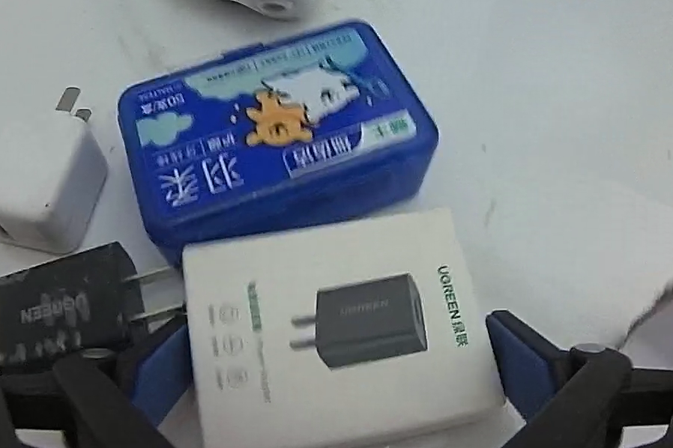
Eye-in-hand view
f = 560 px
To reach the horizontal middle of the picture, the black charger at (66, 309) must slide right.
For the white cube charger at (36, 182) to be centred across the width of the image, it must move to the right.
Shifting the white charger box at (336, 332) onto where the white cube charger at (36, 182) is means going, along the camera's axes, 3.7 inches left, 1.4 inches up and 1.1 inches forward.
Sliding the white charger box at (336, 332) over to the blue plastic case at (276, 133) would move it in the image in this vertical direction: up.
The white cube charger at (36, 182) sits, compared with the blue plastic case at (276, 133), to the left in the photo.
